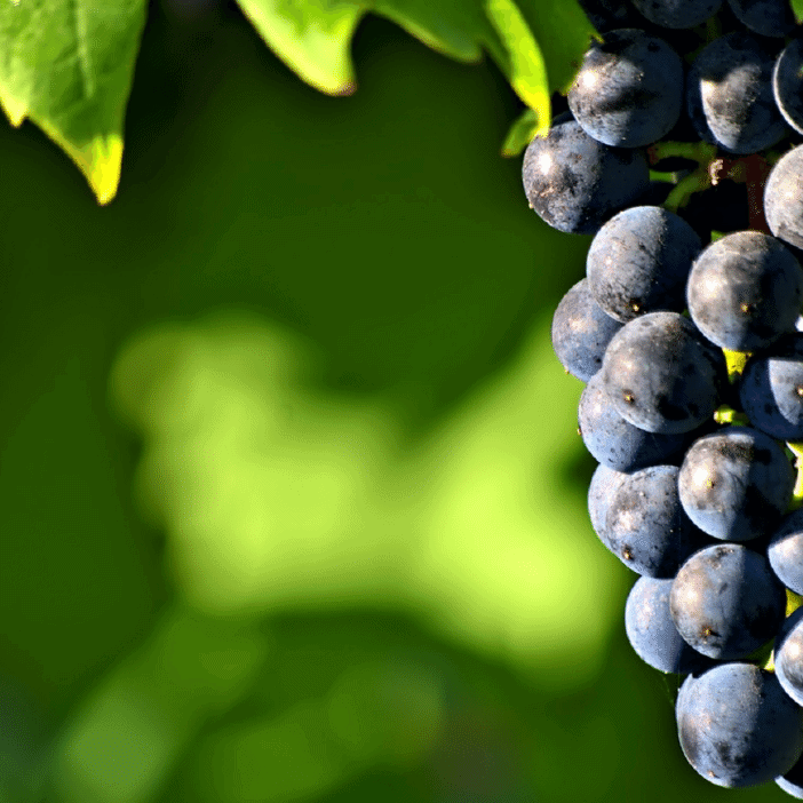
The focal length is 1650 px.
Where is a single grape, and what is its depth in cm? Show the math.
Position in the image: (739, 725)
Endpoints: (682, 686), (794, 763)
Apparent size = √((794 - 682)² + (763 - 686)²) = 136 px
Actual size ≈ 1.5 cm
Distance = focal length × actual size / apparent size = 1650 × 1.5 / 136 = 18.2 cm
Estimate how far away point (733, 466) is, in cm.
17.5
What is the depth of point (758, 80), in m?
0.17
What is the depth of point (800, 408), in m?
0.17
